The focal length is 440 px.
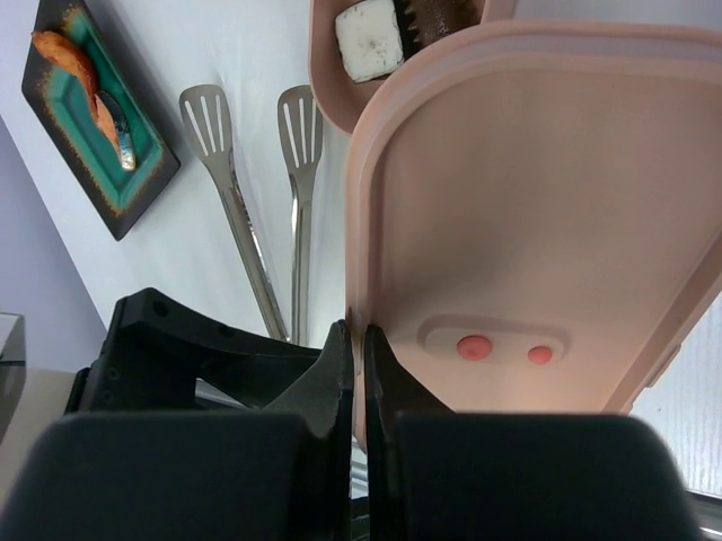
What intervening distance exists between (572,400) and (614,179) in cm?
8.9

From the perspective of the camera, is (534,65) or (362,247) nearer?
(534,65)

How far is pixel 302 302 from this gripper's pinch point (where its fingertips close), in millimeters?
266

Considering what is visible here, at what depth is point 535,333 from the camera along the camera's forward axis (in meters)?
0.141

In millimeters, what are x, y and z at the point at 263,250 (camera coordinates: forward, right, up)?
(420, -97, 23)

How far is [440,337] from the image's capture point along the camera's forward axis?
14.7 cm

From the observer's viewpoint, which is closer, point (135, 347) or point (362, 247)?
point (362, 247)

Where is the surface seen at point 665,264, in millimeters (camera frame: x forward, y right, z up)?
(120, 82, 3)

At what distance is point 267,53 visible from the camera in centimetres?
32.3

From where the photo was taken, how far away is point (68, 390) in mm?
167

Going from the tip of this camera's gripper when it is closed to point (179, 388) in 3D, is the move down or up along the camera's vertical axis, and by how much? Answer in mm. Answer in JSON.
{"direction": "down", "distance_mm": 32}

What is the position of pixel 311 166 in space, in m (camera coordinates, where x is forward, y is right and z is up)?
(0.325, -0.039, 0.080)

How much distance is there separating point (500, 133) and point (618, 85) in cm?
2.5

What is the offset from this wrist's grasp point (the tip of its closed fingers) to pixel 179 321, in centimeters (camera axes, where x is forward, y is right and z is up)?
(4.5, -8.0, -0.1)

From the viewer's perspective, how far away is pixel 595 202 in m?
0.111

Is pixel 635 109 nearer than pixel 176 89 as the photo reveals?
Yes

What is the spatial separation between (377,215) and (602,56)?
6.0 cm

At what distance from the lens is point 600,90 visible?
0.092 m

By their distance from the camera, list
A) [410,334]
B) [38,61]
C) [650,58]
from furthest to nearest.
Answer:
1. [38,61]
2. [410,334]
3. [650,58]

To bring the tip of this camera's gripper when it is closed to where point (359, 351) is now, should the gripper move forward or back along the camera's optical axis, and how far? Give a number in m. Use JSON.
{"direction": "back", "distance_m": 0.033}

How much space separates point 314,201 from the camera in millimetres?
356

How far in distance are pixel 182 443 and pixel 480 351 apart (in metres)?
0.127

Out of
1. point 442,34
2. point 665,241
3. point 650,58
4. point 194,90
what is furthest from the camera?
point 194,90

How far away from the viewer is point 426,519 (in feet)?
0.099

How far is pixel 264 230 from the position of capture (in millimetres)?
406

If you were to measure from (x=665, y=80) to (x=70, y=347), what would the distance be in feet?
2.864

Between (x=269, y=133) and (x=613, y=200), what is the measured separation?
0.978 ft
